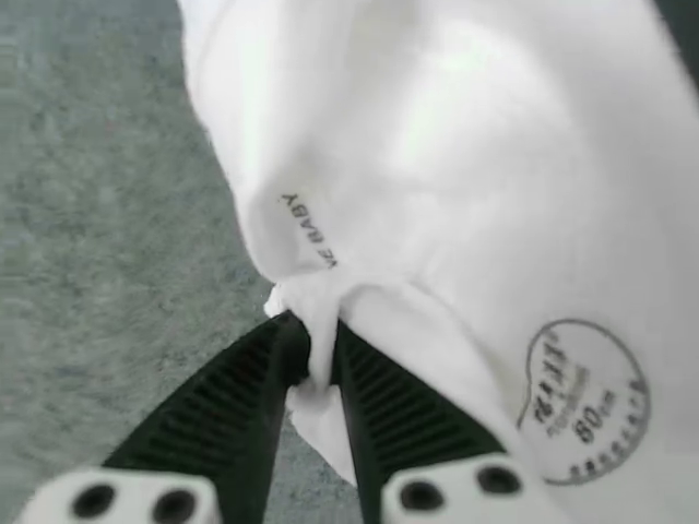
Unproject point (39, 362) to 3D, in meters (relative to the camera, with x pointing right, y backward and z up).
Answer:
(-0.077, -0.126, -0.027)

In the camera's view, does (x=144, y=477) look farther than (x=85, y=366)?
No

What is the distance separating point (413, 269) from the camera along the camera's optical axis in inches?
4.57

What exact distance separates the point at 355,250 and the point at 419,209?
0.018 meters

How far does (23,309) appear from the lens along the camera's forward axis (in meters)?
0.119

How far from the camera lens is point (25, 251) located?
11.2cm

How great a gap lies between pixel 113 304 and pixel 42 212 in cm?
2.5

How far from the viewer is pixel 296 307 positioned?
11.8 centimetres

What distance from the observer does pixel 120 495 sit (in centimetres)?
7.2

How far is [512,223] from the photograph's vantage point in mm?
107

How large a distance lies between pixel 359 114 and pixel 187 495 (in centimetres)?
7.9

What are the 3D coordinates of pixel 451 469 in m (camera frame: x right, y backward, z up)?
(0.017, -0.077, -0.033)

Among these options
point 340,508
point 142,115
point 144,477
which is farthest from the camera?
point 340,508

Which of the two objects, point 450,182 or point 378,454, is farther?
point 450,182

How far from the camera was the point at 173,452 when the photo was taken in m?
0.085

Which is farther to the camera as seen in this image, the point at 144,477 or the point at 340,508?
the point at 340,508

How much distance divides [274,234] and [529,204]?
56 mm

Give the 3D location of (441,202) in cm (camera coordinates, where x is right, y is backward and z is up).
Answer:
(2.2, -11.0, 1.2)

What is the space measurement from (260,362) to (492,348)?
0.172 ft

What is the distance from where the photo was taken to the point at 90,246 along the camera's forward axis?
111mm

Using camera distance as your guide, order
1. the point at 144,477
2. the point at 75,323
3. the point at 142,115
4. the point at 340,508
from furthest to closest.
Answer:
the point at 340,508, the point at 75,323, the point at 142,115, the point at 144,477

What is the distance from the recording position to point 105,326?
0.395 ft

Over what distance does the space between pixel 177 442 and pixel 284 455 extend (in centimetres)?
5.6
